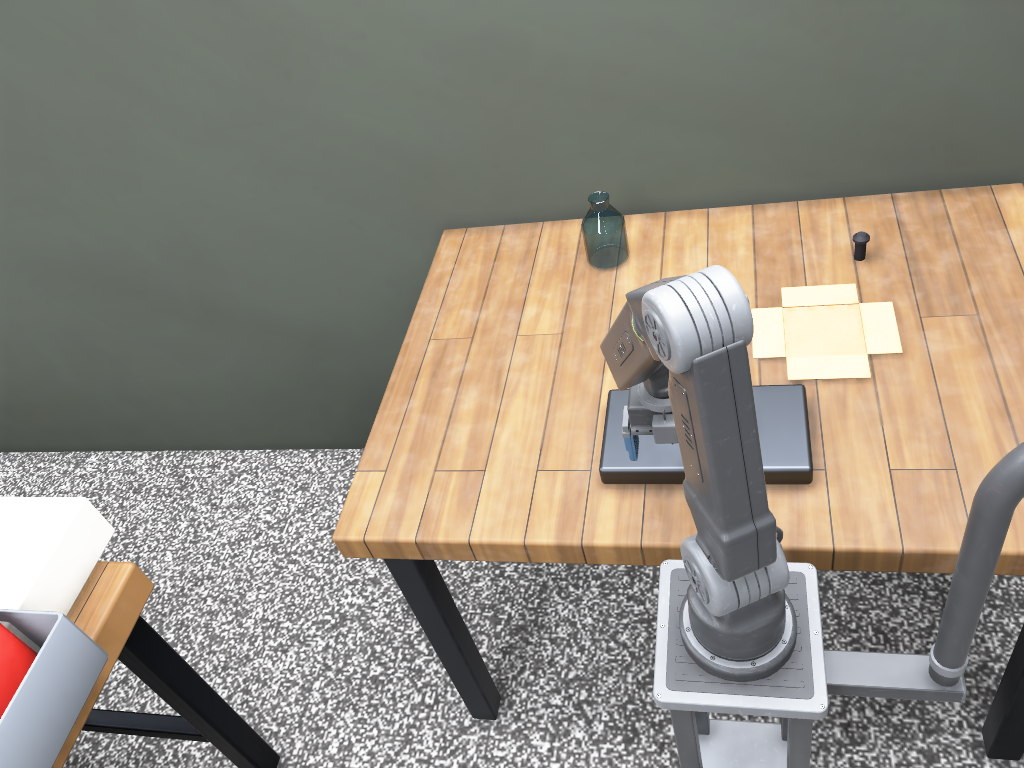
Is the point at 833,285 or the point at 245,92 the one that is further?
the point at 245,92

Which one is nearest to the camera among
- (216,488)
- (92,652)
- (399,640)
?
(92,652)

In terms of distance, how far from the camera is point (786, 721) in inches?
51.02

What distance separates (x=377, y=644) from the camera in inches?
84.91

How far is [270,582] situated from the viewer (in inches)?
93.11

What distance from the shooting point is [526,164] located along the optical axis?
1.825m

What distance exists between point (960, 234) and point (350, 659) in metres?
1.661

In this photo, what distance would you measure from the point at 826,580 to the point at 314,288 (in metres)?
1.438

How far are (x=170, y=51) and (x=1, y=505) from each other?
95.5 cm

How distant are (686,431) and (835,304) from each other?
87.5 cm

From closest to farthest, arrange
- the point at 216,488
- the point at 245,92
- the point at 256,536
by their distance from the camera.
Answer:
the point at 245,92, the point at 256,536, the point at 216,488

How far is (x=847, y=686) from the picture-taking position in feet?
3.175

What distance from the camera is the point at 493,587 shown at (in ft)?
7.224

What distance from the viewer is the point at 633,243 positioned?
179.9 centimetres

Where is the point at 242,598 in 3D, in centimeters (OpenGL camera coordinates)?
(-73.5, -58.5, -234.7)

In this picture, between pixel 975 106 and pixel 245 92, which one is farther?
pixel 245 92

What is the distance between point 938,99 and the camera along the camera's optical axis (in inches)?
62.26

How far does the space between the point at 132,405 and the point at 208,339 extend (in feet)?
1.581

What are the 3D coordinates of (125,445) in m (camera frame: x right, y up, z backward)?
(-1.283, -0.204, -2.856)

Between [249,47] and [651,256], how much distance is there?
915 millimetres

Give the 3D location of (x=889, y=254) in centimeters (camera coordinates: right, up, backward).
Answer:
(70.6, 24.2, -160.9)

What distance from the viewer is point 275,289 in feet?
7.271

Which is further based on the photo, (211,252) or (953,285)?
(211,252)
